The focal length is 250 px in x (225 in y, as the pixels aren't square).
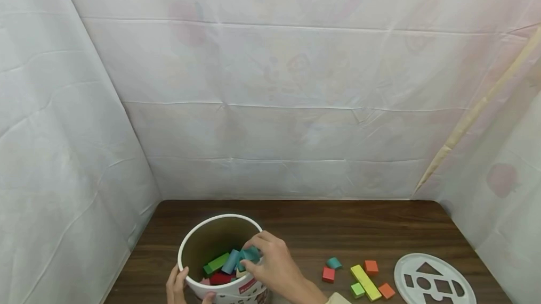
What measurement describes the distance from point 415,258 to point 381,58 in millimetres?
578

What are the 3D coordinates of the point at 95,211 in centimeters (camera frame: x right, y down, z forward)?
(-39.7, 14.8, 57.7)

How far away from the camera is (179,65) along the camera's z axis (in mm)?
532

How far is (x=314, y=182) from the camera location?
2.599 ft

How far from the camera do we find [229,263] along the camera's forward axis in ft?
2.095

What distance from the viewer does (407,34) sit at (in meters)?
0.493

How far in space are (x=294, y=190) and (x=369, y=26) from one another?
1.813ft

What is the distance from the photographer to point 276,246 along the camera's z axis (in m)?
0.420

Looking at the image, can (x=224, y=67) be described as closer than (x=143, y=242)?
Yes

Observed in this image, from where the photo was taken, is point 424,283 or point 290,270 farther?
point 424,283

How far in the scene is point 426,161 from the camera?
2.443 ft

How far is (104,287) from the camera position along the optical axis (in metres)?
0.615

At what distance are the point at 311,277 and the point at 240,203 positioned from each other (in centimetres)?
33.7

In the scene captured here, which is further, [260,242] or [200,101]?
[200,101]

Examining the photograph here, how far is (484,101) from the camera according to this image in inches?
23.31

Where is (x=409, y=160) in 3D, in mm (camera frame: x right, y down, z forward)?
(419, 29, 738)

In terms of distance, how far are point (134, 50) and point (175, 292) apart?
0.523 m

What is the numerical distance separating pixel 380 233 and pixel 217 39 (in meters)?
0.726

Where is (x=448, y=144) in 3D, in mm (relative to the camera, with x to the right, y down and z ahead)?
(506, -24, 693)

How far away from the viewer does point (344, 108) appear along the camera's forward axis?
1.987ft

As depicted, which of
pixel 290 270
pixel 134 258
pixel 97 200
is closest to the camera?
pixel 290 270

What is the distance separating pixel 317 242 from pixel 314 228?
0.052m

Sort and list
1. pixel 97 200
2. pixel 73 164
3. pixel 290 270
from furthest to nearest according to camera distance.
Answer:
1. pixel 97 200
2. pixel 73 164
3. pixel 290 270
